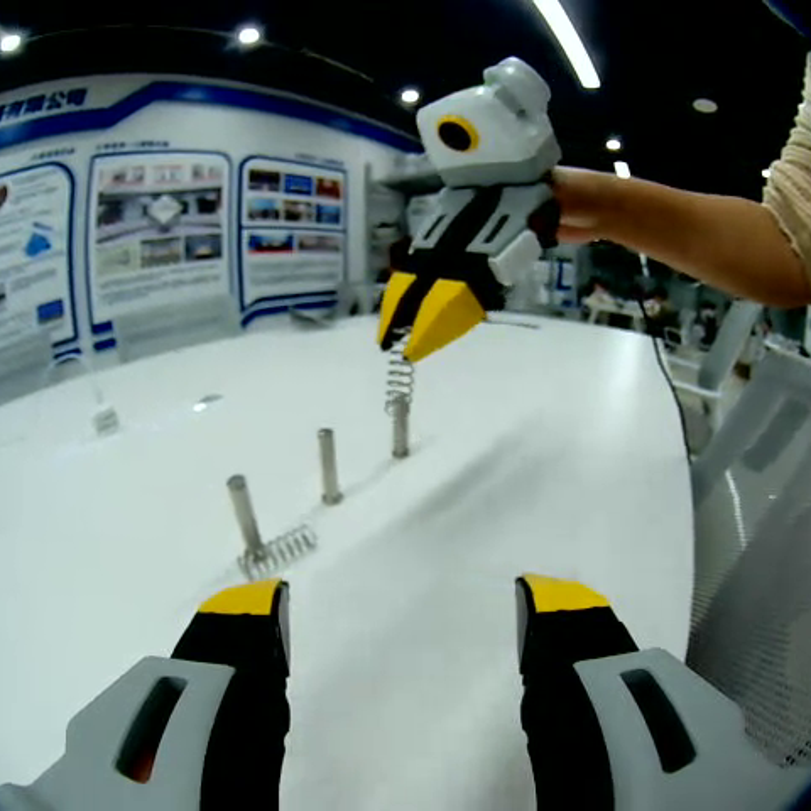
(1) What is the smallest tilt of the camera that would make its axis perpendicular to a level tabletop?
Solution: 69°
